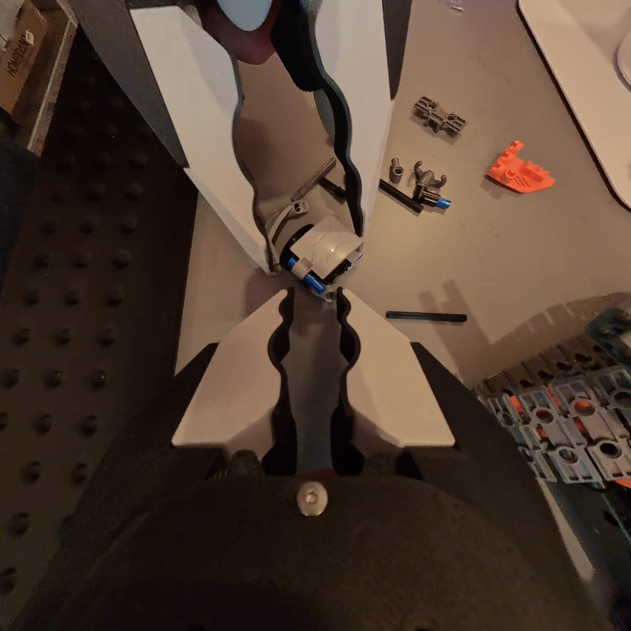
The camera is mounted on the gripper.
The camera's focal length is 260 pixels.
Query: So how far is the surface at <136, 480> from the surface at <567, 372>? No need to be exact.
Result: 20 centimetres
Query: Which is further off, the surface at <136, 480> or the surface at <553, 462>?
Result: the surface at <553, 462>
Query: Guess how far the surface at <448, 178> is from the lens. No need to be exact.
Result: 18 centimetres
